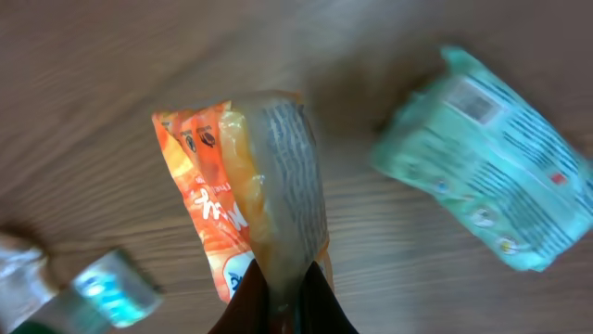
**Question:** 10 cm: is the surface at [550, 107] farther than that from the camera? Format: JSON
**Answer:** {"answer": true}

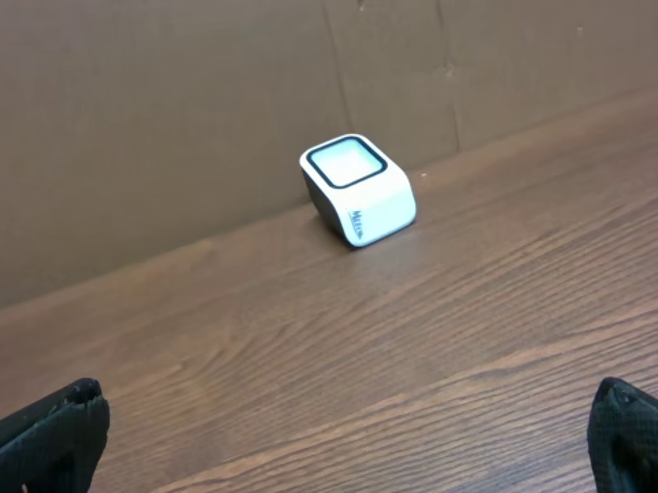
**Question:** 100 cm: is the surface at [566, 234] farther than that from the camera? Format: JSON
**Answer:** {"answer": false}

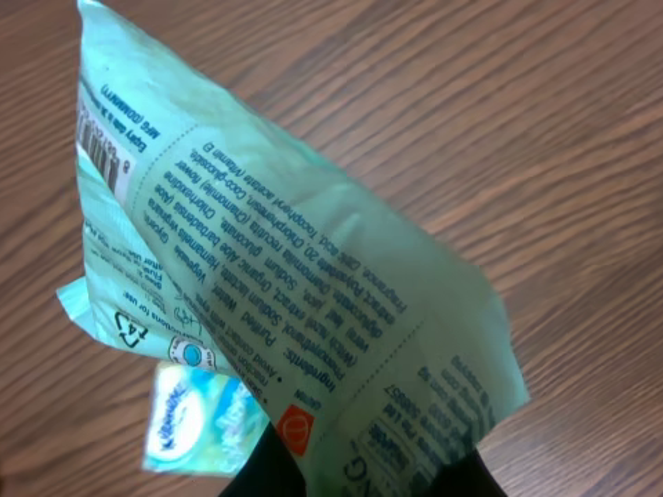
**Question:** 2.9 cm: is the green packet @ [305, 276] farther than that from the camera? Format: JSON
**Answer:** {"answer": true}

